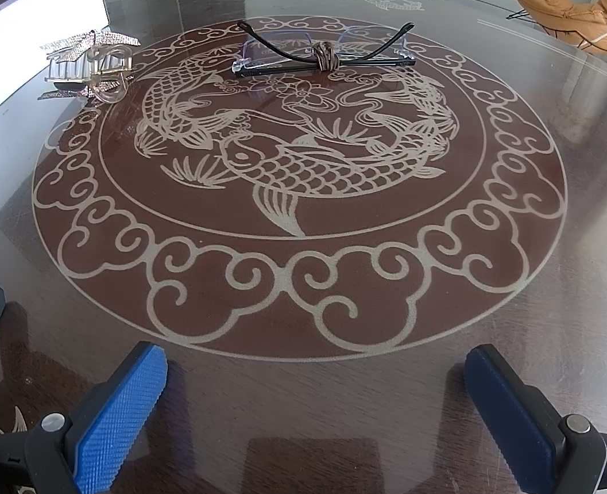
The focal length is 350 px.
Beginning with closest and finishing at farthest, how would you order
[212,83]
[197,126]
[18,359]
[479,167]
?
[18,359] → [479,167] → [197,126] → [212,83]

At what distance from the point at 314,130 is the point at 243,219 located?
7.2cm

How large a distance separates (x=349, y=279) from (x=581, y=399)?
0.362 feet

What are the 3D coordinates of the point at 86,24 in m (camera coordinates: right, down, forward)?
(-0.290, -0.293, 0.333)

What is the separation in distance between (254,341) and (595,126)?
0.31 meters

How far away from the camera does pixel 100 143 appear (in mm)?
195

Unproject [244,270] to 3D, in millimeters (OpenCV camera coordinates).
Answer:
(-23, 9, 138)

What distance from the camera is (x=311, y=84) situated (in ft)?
0.73

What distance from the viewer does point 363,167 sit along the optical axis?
17.1cm

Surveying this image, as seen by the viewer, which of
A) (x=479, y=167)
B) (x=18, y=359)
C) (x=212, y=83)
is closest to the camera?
(x=18, y=359)

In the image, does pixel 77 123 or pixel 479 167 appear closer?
pixel 479 167

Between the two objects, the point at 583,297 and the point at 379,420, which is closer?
the point at 379,420

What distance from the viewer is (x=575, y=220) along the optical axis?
150 mm

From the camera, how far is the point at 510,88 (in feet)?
0.76

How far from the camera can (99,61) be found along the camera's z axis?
20.0 centimetres

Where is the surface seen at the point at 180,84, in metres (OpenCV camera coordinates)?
(-0.092, -0.120, 0.231)

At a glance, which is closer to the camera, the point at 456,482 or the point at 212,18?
the point at 456,482

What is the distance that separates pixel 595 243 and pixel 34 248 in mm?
298

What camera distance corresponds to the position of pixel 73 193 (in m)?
0.17

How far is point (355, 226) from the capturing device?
0.15 meters

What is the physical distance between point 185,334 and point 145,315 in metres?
0.02

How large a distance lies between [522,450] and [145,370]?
108 millimetres

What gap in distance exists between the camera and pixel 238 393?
0.11m
